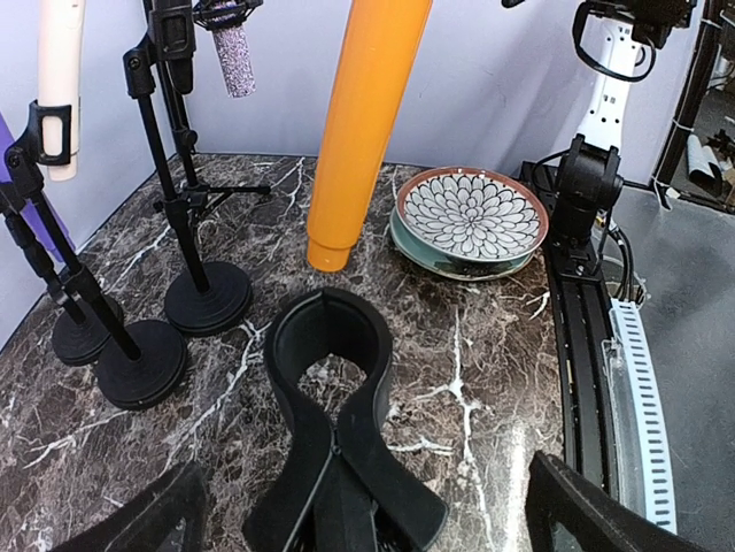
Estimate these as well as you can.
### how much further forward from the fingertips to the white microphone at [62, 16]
5.8 inches

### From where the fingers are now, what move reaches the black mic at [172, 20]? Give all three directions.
5.9 inches left; 6.8 inches up; 9.4 inches forward

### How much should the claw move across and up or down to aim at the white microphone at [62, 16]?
7.4 inches left; 6.7 inches up

